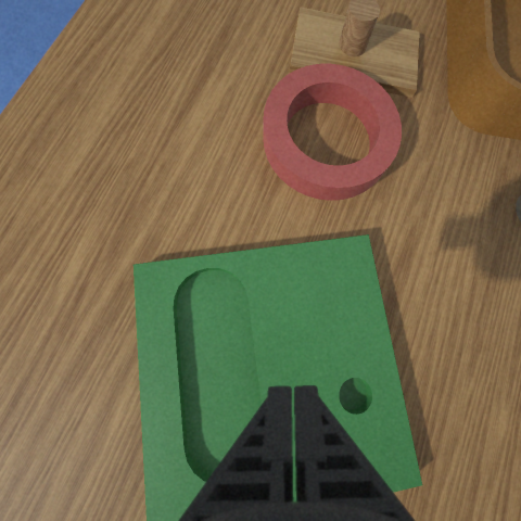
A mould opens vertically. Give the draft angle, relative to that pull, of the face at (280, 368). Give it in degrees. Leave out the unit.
90
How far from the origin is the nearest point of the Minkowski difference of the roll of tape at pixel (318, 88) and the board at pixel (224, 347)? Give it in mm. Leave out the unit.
36
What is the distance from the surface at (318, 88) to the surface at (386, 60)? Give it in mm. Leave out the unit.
80
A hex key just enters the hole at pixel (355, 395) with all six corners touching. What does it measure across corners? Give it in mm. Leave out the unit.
24
